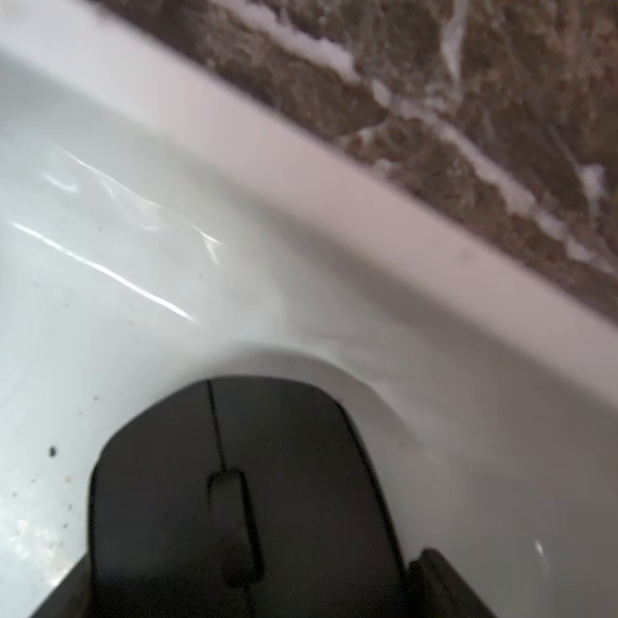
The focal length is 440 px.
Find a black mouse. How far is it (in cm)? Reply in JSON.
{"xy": [253, 613], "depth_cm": 7.0}
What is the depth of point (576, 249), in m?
0.107
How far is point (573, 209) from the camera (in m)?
0.107
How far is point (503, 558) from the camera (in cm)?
10.8
